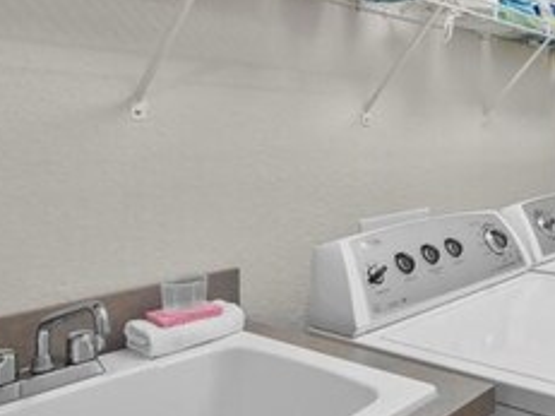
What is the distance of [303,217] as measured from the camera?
5.18 ft

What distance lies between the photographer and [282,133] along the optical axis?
1.53 metres

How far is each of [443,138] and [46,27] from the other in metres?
1.16

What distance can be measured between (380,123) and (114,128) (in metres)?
0.74

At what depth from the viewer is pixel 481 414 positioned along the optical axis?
2.97 feet

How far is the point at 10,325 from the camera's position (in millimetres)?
1204

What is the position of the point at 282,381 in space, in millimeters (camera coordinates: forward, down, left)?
(1143, 306, -26)

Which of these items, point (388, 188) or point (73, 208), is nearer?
point (73, 208)

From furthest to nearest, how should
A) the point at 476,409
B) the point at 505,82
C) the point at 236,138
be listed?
1. the point at 505,82
2. the point at 236,138
3. the point at 476,409

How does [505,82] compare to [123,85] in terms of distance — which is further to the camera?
[505,82]

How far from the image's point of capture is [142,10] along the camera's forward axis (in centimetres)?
133

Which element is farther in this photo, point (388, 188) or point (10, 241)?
point (388, 188)

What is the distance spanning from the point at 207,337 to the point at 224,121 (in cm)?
48

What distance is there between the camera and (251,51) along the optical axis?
147cm

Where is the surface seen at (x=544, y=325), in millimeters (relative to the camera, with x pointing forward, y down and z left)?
(1190, 256, -566)

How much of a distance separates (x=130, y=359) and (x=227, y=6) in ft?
2.51

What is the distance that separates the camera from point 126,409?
1170 millimetres

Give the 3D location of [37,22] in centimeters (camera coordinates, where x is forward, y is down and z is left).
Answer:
(122, -34, 40)

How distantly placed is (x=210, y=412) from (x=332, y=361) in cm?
27

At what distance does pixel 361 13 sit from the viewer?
1.66 metres

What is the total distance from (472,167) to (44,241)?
4.33 feet

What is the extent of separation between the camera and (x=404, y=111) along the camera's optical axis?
1.79 meters

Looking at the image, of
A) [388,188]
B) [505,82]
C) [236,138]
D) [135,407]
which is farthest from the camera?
[505,82]
